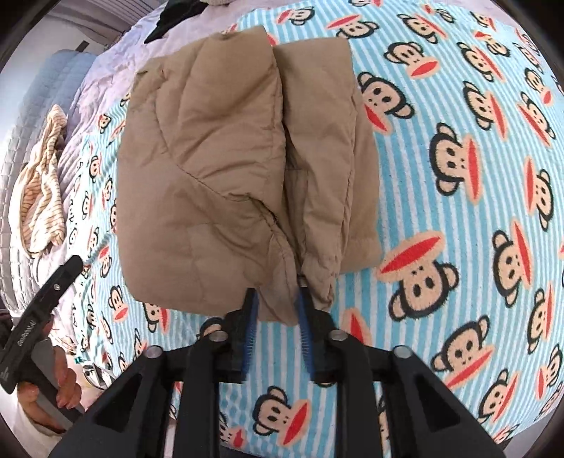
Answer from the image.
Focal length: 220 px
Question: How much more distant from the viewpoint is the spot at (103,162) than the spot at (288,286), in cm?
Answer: 25.9 cm

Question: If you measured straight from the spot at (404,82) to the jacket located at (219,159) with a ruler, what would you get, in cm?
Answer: 23.5 cm

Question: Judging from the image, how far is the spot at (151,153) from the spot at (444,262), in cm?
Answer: 28.6 cm

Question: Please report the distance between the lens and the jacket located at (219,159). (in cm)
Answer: 13.6 cm

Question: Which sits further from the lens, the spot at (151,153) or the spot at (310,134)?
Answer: The spot at (151,153)

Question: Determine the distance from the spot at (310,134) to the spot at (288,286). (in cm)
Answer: 10.1 cm

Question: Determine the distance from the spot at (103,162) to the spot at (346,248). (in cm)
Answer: 57.9 cm

